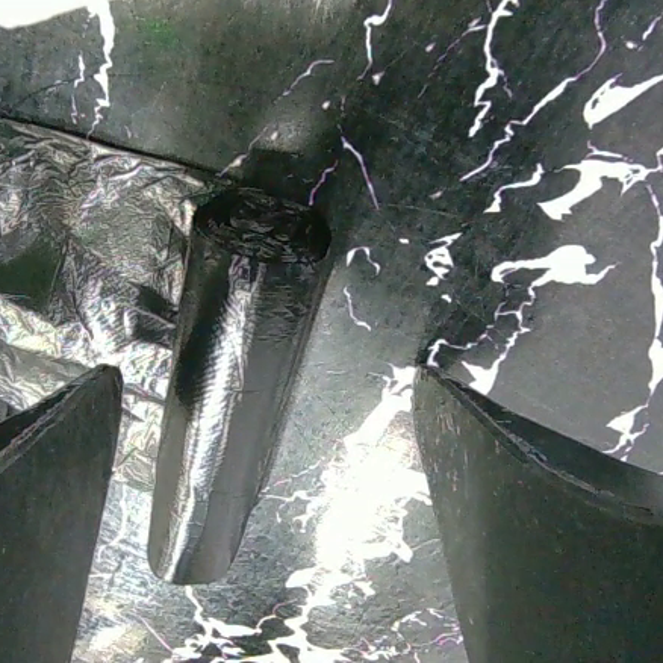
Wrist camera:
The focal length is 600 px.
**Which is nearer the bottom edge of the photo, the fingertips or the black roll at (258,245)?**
the fingertips

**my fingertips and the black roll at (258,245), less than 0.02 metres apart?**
no

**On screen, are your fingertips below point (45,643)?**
no

